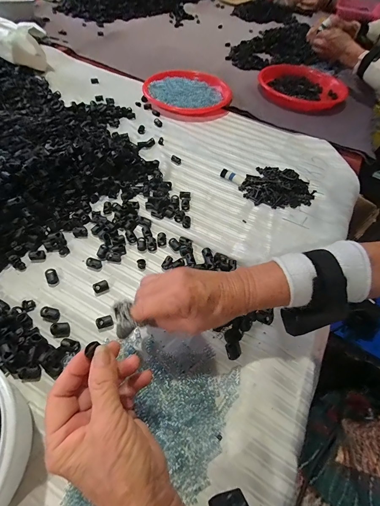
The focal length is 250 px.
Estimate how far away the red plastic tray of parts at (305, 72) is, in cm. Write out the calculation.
Endpoints: (257, 76), (347, 99)
True span ~ 24.5 cm
Apparent span = sqrt((347 - 257)**2 + (99 - 76)**2) = 93 px
Distance from the camera = focal length * true span / apparent span = 250 * 24.5 / 93 = 65.9 cm
